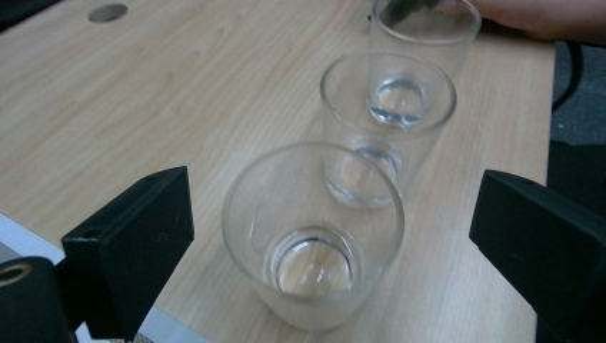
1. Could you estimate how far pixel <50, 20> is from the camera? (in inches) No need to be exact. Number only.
16
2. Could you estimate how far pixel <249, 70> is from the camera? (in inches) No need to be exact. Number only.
13
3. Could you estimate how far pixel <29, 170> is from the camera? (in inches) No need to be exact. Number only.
10
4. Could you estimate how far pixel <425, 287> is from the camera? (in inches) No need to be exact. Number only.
7
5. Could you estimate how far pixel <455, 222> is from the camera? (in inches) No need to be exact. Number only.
8
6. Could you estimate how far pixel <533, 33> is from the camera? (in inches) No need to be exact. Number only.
13
